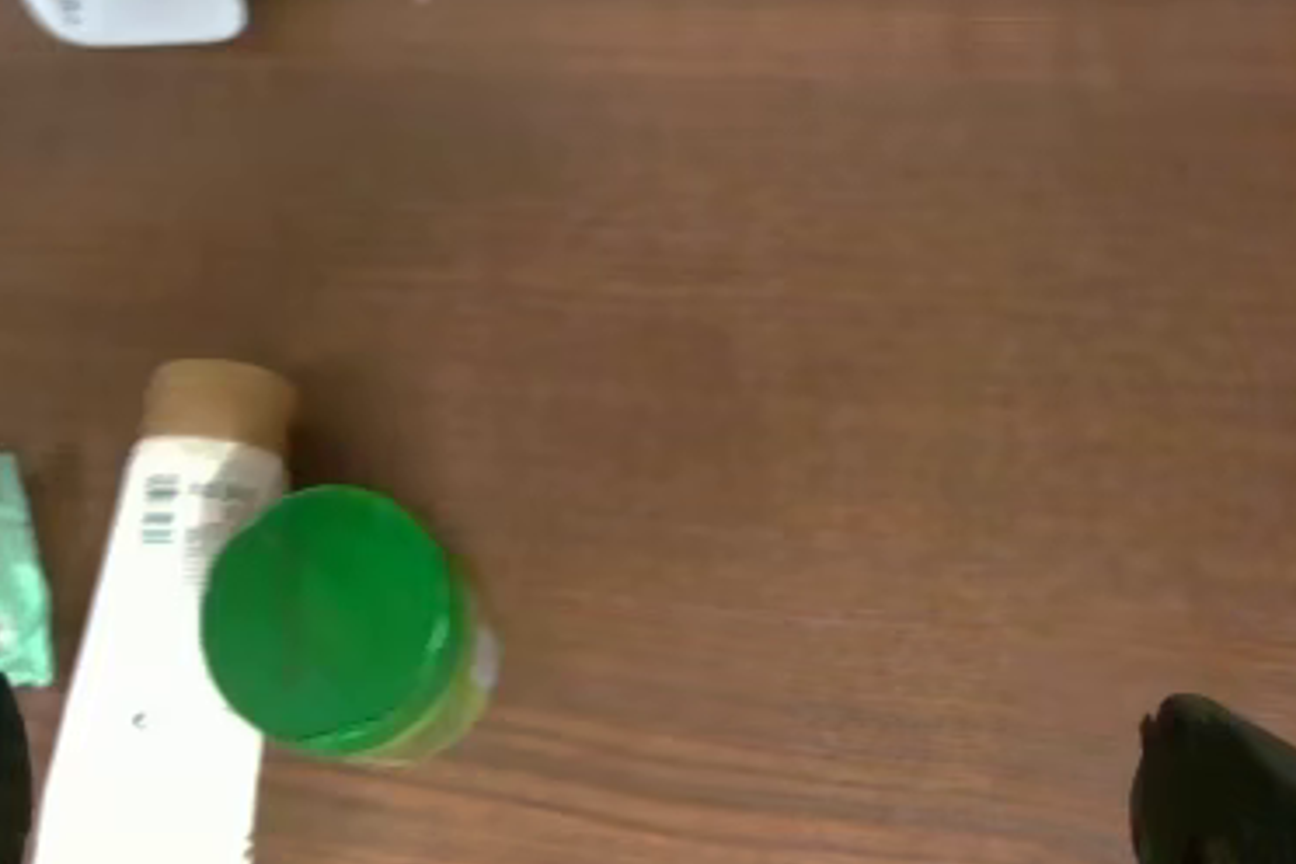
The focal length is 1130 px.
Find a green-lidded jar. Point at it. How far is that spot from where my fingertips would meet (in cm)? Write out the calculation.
Where the fingertips would meet: pixel (548, 756), depth ≈ 9.5 cm
Green-lidded jar: pixel (346, 639), depth ≈ 28.6 cm
Ahead = object depth − fingertip depth = 28.6 − 9.5 = 19.1 cm
Right of the fingertips ≈ -5.2 cm
Down from the fingertips ≈ 4.1 cm
Distance = √(ahead² + right² + down²) = √(19.1² + (-5.2)² + 4.1²) = 20.2 cm
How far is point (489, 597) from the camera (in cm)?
37.1
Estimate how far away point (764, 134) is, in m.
0.433
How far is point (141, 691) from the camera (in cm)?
33.4
